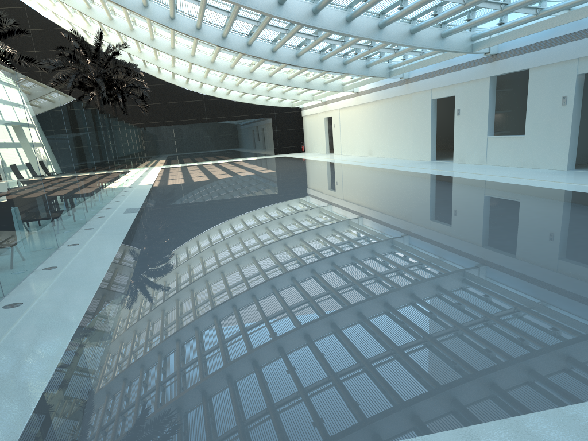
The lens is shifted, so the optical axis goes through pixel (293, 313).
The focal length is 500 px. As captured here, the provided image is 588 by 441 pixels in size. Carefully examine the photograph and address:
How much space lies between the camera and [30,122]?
25.3 feet

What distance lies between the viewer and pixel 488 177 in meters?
13.1

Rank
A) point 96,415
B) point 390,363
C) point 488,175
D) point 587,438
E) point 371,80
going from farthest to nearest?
point 371,80 > point 488,175 > point 390,363 > point 96,415 > point 587,438

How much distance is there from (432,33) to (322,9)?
10.7 feet

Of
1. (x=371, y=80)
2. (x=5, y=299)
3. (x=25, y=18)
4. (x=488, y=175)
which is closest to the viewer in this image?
(x=5, y=299)

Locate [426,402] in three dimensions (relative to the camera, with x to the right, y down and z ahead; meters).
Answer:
(0.77, 0.51, 2.89)

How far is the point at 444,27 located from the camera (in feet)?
47.2

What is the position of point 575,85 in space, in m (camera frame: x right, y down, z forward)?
(6.88, -5.58, 12.26)

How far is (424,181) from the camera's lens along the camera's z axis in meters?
13.7

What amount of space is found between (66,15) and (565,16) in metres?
26.4

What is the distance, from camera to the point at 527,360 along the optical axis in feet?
10.7

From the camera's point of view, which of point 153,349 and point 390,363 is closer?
point 390,363

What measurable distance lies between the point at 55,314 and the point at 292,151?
118 feet

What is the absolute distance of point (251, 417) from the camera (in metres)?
2.89

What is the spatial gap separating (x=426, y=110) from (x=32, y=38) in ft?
91.3

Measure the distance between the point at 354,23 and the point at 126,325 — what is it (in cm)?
1267

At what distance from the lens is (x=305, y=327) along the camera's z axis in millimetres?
4145

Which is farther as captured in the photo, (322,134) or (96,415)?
(322,134)

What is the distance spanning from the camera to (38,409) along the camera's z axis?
318cm

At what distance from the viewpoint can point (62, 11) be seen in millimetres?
27242

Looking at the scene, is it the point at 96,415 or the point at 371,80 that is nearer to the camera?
the point at 96,415

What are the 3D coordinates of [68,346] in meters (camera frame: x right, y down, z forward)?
(-1.88, 0.27, 4.17)

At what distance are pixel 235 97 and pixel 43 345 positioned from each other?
35.7m
